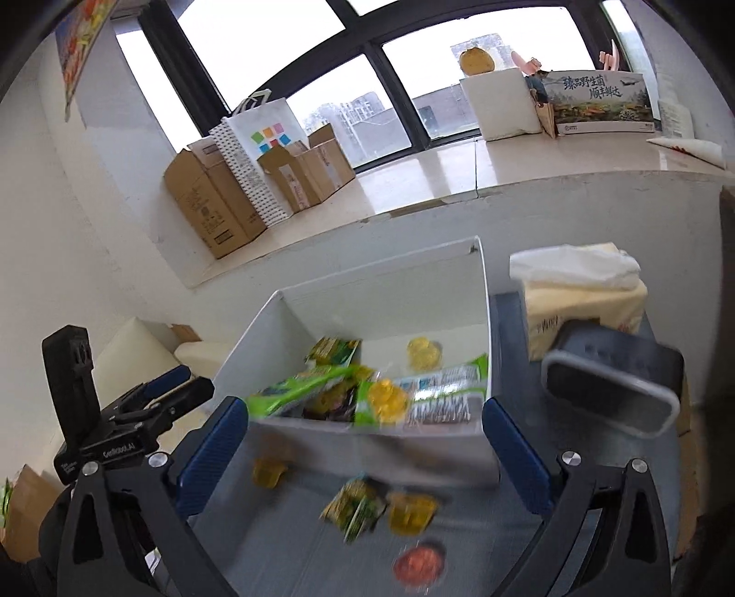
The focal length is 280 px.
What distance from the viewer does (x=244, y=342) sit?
0.334 m

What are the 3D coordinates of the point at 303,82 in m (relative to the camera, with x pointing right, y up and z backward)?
(-0.203, 0.821, -0.718)

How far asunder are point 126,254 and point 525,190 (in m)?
1.317

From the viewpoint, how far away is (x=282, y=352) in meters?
0.388

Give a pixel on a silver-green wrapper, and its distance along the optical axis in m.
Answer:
(441,389), 0.268 m

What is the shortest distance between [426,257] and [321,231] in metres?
0.264

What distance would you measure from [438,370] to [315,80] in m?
1.005

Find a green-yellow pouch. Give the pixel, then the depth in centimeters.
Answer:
[356, 505], 20.5 centimeters

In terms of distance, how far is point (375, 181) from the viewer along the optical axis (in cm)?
66.4

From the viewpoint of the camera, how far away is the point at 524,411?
0.224 m

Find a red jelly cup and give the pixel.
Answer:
(421,567)

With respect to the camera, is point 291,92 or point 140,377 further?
point 140,377

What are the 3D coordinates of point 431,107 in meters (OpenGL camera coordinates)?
(0.220, 0.665, -0.695)

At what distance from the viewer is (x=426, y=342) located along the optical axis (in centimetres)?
31.3

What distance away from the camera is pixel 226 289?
2.383ft

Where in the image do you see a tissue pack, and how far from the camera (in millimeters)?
(584, 294), 191 millimeters

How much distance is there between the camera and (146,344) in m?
1.001

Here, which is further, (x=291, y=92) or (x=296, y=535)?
(x=291, y=92)

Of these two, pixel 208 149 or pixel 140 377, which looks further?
pixel 140 377

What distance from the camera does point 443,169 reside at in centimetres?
49.3

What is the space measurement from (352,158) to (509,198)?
0.763 metres
